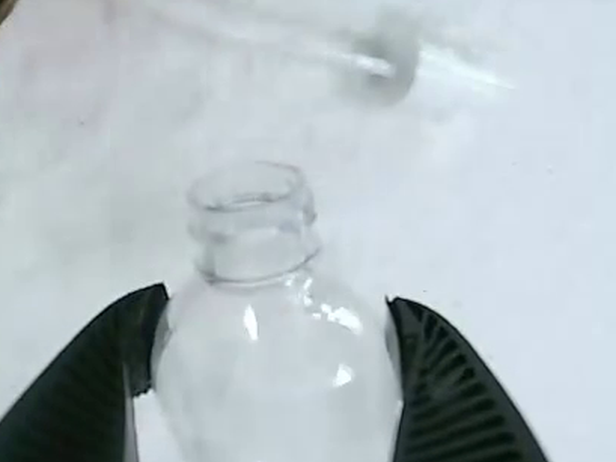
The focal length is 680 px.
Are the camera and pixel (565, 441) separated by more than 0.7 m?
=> no
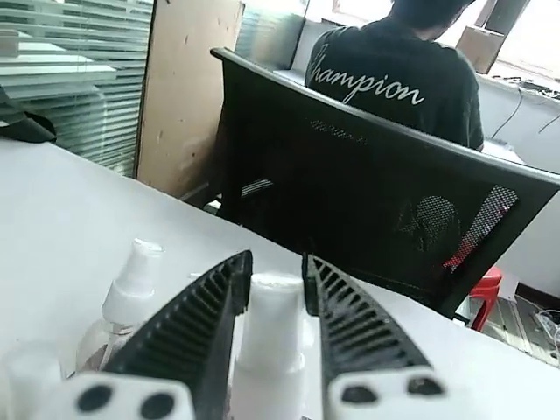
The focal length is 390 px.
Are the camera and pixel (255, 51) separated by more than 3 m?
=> no
